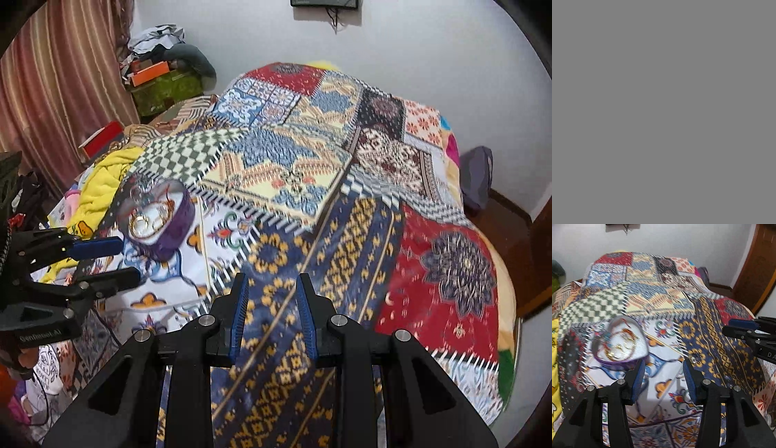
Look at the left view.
What's the 3D distance the surface at (190, 215) to the yellow blanket seen at (104, 179) (inches)? Number only.
Answer: 15.8
What's the 3D distance the surface at (229, 159) to the surface at (124, 297) (inches)? Number only.
Answer: 8.9
What's the 3D distance the surface at (125, 101) to the surface at (257, 201) (inches)? Number only.
Answer: 72.4
What's the 3D distance the surface at (180, 169) to the surface at (407, 74) (inches)? Number only.
Answer: 53.5
